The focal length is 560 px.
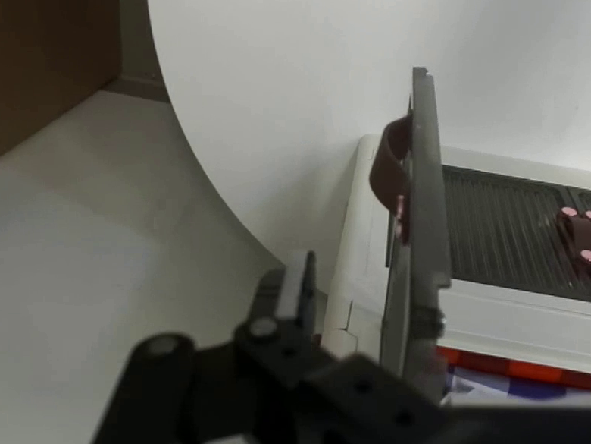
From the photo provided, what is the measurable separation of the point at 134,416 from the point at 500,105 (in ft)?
1.965

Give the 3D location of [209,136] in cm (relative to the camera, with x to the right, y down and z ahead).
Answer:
(-10.7, -10.8, 71.8)

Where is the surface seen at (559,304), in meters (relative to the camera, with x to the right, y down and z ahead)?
(0.217, 0.068, 0.437)

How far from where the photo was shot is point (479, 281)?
45.9 cm

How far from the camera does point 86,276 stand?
2.926 ft

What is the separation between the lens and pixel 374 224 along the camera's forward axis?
0.529 m

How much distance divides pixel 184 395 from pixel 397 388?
37 mm

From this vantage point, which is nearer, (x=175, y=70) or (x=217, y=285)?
(x=175, y=70)

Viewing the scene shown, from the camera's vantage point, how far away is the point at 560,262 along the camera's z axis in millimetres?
485

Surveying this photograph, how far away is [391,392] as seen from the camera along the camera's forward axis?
9.0cm

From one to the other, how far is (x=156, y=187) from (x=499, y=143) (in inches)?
27.44

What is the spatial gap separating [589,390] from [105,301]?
0.669m

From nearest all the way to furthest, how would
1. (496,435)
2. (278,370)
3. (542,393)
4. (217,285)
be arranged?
(496,435)
(278,370)
(542,393)
(217,285)

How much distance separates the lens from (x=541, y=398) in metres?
0.420

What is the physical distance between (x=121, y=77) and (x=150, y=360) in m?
1.544

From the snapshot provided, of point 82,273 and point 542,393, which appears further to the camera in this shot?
point 82,273

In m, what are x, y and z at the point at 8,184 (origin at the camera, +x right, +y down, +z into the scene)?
(-0.515, -0.070, 1.081)

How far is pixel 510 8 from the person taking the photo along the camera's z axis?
1.816 feet

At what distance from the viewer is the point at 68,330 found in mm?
803

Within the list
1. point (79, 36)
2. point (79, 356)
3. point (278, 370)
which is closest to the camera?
point (278, 370)

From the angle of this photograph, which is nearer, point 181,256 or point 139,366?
point 139,366

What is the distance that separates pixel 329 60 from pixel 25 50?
769 millimetres

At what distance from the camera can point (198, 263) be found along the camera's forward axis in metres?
0.934
